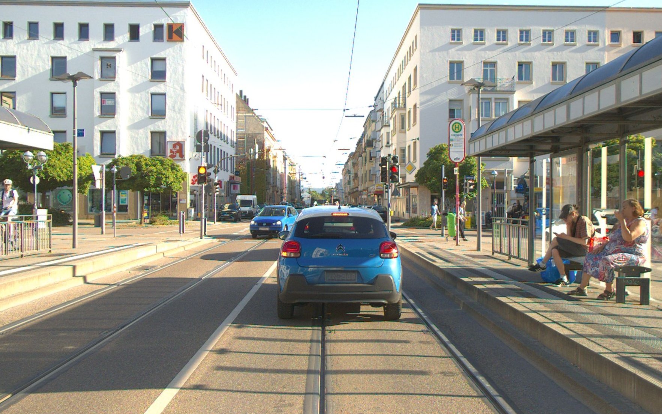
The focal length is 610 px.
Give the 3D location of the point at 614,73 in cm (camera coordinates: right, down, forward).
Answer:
(306, -137, 648)

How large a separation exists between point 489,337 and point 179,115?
4843 cm

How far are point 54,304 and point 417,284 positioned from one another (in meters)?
6.40

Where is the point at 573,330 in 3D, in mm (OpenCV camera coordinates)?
(2323, 1124, 5761)

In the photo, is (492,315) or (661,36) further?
(492,315)

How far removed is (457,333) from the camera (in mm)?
7293

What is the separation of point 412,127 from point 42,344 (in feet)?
170

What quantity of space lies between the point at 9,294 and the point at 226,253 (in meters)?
9.99

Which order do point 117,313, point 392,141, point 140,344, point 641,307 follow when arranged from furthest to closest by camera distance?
point 392,141 > point 117,313 > point 641,307 > point 140,344

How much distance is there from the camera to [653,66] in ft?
18.4

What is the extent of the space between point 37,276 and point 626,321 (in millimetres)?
8899

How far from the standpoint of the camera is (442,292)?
10.6 m

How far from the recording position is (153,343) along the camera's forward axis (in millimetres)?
6627

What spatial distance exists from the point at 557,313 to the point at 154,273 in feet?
31.5

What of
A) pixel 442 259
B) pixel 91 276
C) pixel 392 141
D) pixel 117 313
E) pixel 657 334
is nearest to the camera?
pixel 657 334

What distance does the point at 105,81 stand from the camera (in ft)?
170

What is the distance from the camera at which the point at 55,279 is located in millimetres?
10882

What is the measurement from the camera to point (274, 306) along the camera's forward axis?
30.5 feet

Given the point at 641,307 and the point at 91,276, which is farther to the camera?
the point at 91,276

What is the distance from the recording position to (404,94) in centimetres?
6269

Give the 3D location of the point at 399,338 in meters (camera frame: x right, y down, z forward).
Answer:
(0.79, 1.46, 7.04)

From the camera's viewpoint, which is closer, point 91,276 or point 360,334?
point 360,334

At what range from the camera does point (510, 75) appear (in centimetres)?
5255
